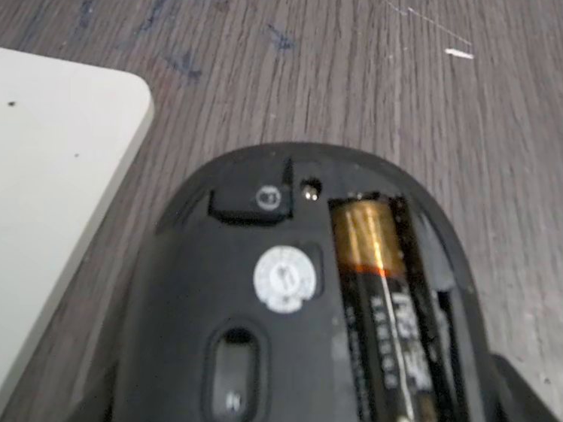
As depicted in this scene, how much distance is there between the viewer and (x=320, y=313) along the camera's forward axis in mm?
82

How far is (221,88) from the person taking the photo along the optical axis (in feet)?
0.469

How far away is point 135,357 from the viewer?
82 millimetres

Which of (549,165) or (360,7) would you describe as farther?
(360,7)

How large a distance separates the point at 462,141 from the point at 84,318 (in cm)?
10.0

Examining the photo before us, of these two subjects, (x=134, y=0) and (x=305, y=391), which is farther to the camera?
(x=134, y=0)

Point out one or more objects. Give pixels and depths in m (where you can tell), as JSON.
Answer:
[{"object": "receiver", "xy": [264, 197], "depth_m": 0.092}, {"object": "black mouse", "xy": [297, 357]}]

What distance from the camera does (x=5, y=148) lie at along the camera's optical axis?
0.131m

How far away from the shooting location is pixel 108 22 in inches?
6.14

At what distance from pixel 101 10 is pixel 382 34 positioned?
0.092 m

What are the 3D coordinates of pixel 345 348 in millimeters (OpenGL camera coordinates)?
(10, -18, -80)

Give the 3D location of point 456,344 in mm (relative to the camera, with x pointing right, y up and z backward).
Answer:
(27, -18, -82)

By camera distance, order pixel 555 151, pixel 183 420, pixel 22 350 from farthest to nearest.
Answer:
pixel 555 151 → pixel 22 350 → pixel 183 420

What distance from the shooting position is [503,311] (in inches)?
4.50

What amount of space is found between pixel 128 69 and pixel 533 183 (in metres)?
0.115

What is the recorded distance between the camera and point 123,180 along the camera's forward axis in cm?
13.0

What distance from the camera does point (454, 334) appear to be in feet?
0.270

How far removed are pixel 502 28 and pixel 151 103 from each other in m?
0.110
